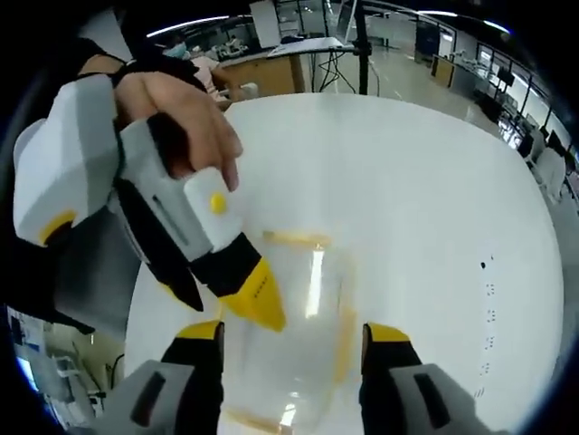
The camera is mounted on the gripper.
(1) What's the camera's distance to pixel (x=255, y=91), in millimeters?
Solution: 868
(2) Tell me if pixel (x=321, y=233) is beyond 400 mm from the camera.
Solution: no
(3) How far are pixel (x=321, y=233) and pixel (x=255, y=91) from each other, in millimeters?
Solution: 1060
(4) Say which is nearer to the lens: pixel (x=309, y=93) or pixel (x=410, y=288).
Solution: pixel (x=410, y=288)
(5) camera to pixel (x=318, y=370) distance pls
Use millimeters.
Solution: 172
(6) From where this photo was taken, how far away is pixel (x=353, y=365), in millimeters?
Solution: 167
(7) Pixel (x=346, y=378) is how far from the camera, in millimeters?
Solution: 162
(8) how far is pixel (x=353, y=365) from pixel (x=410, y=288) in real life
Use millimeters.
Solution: 115
